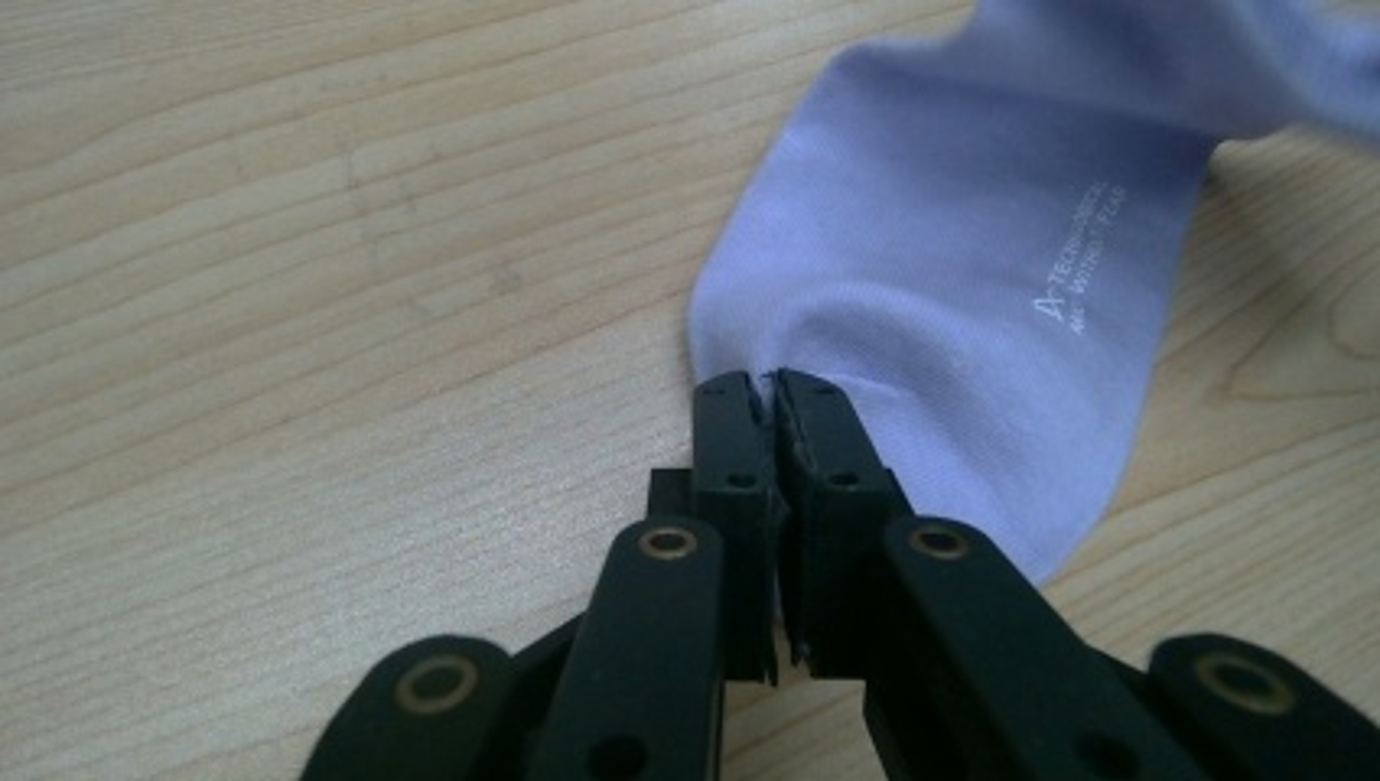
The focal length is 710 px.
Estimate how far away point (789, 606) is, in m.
0.083
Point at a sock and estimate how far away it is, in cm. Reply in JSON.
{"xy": [942, 265], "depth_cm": 11.8}
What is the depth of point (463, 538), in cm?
11.0
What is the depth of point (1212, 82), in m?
0.117
